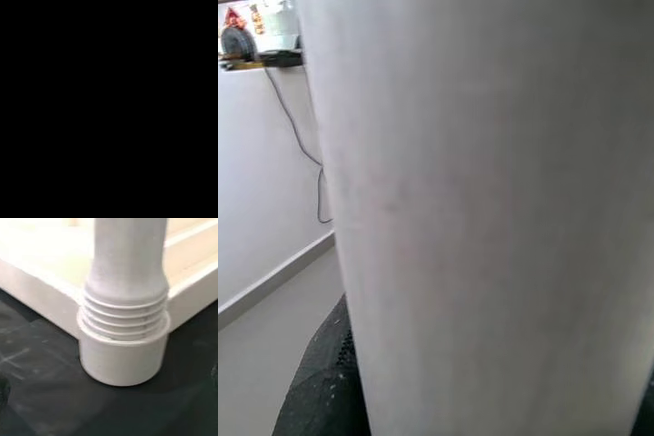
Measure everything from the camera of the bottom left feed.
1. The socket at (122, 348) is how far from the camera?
About 16.2 cm
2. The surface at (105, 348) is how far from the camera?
About 16.4 cm
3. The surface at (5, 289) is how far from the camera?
About 24.8 cm
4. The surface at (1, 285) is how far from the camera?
About 24.8 cm
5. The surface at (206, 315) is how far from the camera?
About 23.0 cm
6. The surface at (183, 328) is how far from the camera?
About 21.7 cm
